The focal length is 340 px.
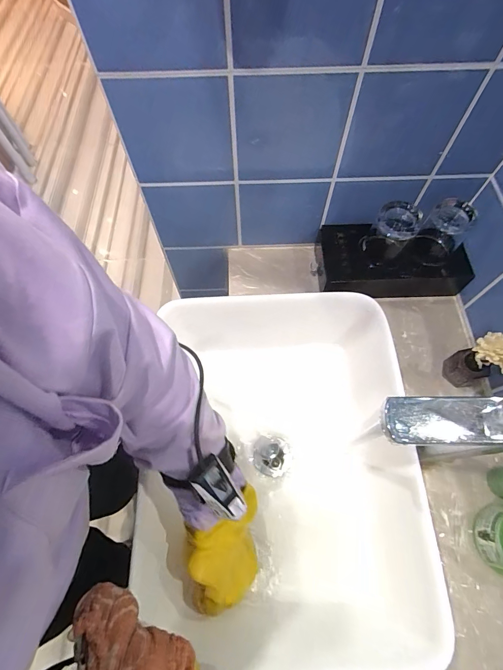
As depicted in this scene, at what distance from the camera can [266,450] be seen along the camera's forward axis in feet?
1.780

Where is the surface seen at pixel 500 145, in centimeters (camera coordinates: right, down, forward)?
(35.3, -26.9, 47.7)

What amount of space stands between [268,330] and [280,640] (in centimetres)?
41.1

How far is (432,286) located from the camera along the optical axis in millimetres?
571

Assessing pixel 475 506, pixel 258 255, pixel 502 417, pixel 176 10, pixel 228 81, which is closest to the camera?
pixel 502 417

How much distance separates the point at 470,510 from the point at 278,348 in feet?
1.185

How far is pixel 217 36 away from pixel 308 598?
2.188 ft

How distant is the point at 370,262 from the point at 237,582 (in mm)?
495

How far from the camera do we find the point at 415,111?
0.590 metres

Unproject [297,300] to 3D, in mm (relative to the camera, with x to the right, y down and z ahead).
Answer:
(76, -57, 547)

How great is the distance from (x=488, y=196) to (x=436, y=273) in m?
0.143

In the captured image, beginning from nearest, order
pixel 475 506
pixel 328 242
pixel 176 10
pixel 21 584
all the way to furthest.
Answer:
pixel 21 584
pixel 176 10
pixel 475 506
pixel 328 242

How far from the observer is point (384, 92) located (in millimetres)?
583

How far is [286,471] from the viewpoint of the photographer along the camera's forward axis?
52.5cm

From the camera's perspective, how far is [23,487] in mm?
177

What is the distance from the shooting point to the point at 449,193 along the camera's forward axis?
1.767ft

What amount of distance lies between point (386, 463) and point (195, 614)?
0.320 metres

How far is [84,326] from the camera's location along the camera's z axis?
0.673 ft

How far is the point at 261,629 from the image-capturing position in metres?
0.411

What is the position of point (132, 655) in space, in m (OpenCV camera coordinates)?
(-0.111, 0.297, 0.312)

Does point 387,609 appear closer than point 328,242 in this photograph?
Yes

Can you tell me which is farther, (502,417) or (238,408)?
(238,408)
